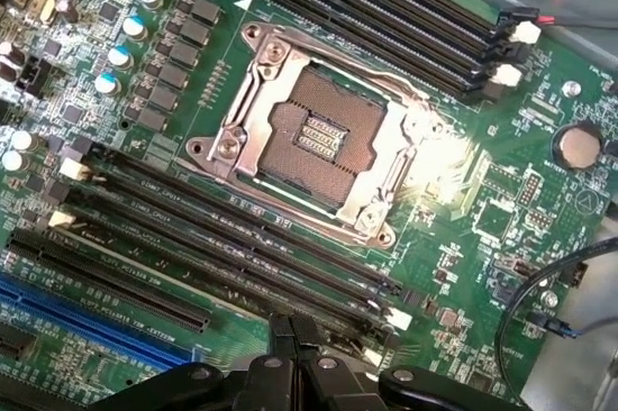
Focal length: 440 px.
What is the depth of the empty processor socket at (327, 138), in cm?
19.7
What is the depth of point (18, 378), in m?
0.191
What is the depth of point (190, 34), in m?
0.185
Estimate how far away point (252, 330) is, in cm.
20.0
